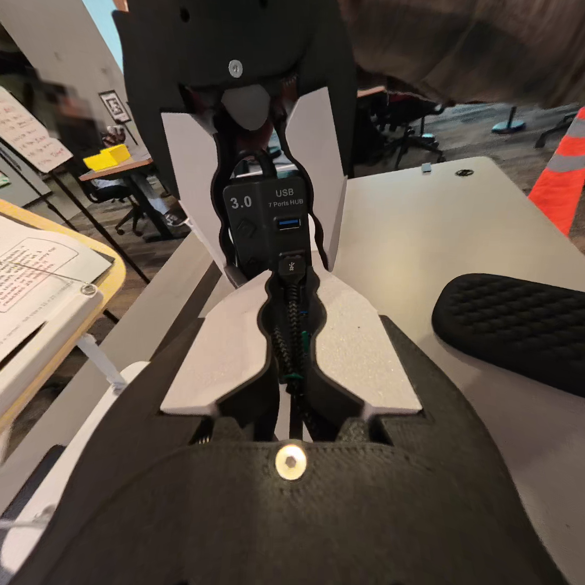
Is the camera closer to the surface at (515, 420) than to the surface at (433, 26)? (yes/no)
No.
Depth to the surface at (509, 120), please. In centimeters, please.
226.5 cm.
If you measured from the camera, would the surface at (303, 63) or the surface at (529, 274) be closer?
The surface at (303, 63).
camera to the surface at (260, 88) distance pls
In centimeters, please.
12.4 cm.
Could you estimate how far the surface at (515, 381) is from the camera in centimeters?
24.9 cm.
